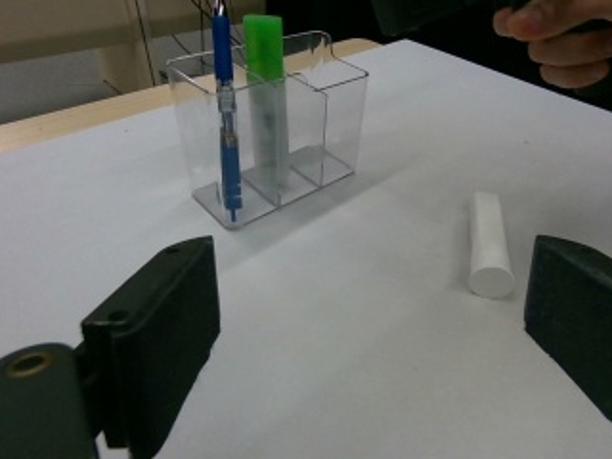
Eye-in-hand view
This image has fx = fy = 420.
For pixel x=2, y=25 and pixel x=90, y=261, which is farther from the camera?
pixel x=2, y=25
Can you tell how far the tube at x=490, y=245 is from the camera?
25.5 cm
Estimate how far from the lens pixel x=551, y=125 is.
43.7 cm
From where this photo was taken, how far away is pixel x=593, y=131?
43.0 cm
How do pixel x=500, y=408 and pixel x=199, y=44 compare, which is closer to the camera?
pixel x=500, y=408
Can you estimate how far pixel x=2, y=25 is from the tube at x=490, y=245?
163.5 cm
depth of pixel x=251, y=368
21.6 cm
